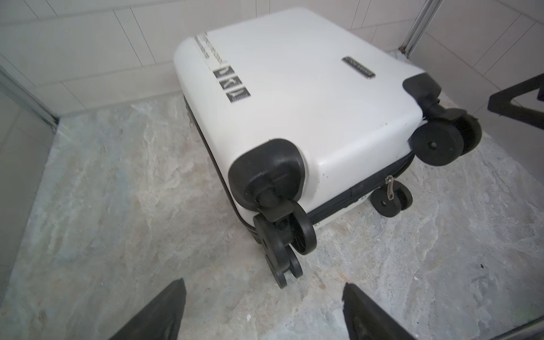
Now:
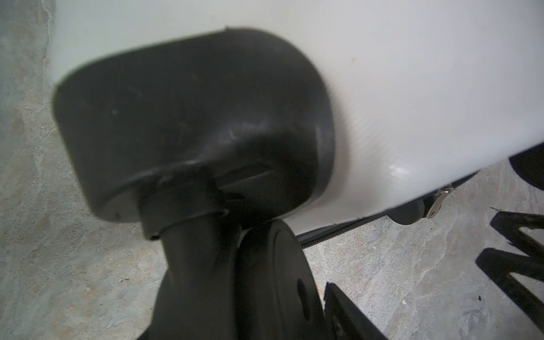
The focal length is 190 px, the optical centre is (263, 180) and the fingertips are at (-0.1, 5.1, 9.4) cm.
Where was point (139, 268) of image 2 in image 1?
[215, 280]
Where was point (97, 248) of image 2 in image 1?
[188, 270]
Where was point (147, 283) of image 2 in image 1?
[222, 289]
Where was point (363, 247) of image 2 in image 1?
[370, 241]
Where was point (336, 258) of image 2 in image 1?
[351, 252]
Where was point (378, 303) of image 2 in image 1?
[394, 281]
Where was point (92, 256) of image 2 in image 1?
[185, 276]
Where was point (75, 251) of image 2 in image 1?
[175, 274]
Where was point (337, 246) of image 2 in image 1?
[349, 243]
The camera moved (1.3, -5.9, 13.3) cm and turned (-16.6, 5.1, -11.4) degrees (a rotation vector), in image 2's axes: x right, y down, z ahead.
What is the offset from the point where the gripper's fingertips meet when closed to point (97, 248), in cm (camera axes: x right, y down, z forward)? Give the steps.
Same point in image 1: (188, 270)
Lens distortion: small
With the camera's turn undone = (188, 270) rotated by (16.6, -5.1, 11.4) degrees = (164, 195)
Shift in x = 164 - 97 = 67 px
Pixels from centre = 164 - 263 = -99 px
Depth = (focal length * move right - pixels from centre * move ahead) / shift = (190 * 1.3 - (-99) * 13.3) / 67 = (247 - (-1316.7)) / 67 = 1563.7 / 67 = 23.3 cm
Right of the camera ≈ -20.3 cm
Down from the camera ≈ 7.7 cm
Offset = (right, down, depth) - fingertips = (-20.3, 7.7, 23.3) - (-0.1, 5.1, 9.4) = (-20.2, 2.6, 13.9) cm
Between the fingers? no
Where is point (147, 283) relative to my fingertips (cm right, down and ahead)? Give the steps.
Same point in image 1: (222, 289)
Lens distortion: small
With the camera's turn undone = (222, 289) rotated by (16.6, -5.1, 11.4) degrees = (195, 216)
Shift in y = 216 - 283 = -67 px
Pixels from centre = 216 - 180 = 36 px
Depth = (focal length * move down - pixels from centre * move ahead) / shift = (190 * (-5.9) - 36 * 13.3) / (-67) = (-1121 - 478.8) / (-67) = -1599.8 / (-67) = 23.9 cm
Right of the camera ≈ -14.5 cm
Down from the camera ≈ 12.0 cm
Offset = (right, down, depth) - fingertips = (-14.5, 12.0, 23.9) - (-0.1, 5.1, 9.4) = (-14.4, 6.9, 14.5) cm
Between the fingers? no
